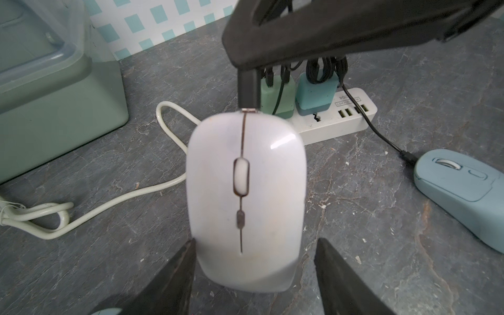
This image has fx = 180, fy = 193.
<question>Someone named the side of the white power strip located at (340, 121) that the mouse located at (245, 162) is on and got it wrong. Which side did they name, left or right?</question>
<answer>Right.</answer>
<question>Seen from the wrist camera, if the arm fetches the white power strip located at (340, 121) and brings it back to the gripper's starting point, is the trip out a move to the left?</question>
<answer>No.</answer>
